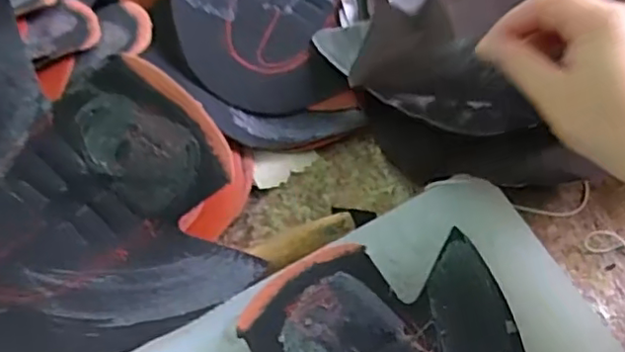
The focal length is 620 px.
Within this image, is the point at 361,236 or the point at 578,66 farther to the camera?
the point at 361,236

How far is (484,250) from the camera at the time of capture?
1.205 feet

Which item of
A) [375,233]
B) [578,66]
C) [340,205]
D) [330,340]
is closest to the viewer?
[578,66]

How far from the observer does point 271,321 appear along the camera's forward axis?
1.177ft

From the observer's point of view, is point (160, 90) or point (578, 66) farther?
point (160, 90)

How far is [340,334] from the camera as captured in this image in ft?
1.16

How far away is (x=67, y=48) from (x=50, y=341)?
0.17 meters

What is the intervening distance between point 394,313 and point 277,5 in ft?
0.89

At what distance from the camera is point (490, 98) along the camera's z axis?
0.43 meters

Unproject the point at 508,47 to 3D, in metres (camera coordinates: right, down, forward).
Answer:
(0.110, -0.070, 0.341)

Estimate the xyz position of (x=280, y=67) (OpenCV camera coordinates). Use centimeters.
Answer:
(-2.1, -8.0, 49.3)

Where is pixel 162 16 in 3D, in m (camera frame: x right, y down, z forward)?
(-0.104, -0.112, 0.482)

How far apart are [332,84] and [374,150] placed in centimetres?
6.6

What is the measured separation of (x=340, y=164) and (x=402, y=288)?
0.416ft

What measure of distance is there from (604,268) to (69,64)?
36.1 cm

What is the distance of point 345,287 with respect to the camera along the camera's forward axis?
0.36 metres

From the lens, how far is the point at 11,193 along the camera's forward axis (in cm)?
36.2

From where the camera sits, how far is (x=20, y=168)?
14.22 inches

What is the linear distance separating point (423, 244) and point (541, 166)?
11.6 cm

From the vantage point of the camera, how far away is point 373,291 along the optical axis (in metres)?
0.36

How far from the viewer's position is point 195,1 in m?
0.49

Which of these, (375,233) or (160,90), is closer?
(160,90)

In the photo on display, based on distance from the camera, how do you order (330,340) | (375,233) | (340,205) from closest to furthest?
(330,340) < (375,233) < (340,205)
